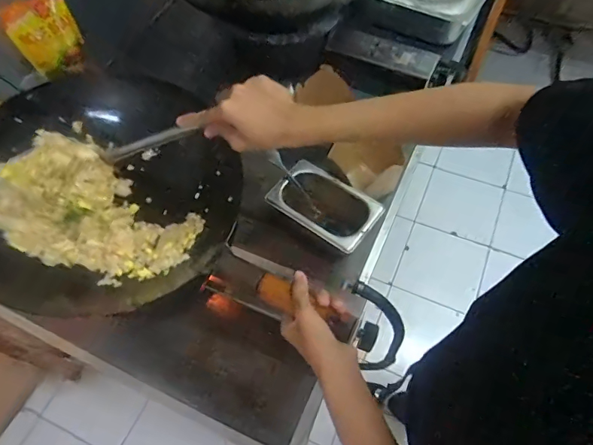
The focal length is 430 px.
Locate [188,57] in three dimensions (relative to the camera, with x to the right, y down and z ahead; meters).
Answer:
(-0.266, -0.407, 1.048)

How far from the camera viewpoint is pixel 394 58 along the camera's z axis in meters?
0.924

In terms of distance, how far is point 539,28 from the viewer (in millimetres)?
1942

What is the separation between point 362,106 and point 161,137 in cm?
26.9

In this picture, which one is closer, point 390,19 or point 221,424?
point 221,424

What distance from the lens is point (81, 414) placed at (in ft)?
4.475

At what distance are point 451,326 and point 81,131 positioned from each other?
130.7cm

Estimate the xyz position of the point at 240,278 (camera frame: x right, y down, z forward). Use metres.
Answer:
(-0.071, 0.071, 0.541)

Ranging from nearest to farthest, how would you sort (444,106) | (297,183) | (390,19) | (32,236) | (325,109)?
(444,106), (325,109), (32,236), (297,183), (390,19)

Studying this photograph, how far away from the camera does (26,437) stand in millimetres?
1359

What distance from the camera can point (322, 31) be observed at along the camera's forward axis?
35.64 inches

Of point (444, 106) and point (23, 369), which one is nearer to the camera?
point (444, 106)

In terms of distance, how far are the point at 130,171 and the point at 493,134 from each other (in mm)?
544

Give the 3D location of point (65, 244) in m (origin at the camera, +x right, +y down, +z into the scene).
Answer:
(-0.330, 0.032, 0.609)

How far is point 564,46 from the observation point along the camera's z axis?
2.029 m

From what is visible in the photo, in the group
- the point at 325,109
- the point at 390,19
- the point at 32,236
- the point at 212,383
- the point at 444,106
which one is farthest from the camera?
the point at 390,19

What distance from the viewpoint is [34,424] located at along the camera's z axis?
1376mm

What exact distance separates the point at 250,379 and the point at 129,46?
2.705 feet

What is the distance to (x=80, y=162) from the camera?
58.4 centimetres

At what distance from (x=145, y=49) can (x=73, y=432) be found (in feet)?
3.882

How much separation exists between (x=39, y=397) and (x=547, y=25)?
253.6 centimetres

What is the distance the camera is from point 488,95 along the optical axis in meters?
0.426

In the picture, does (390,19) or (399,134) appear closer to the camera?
(399,134)
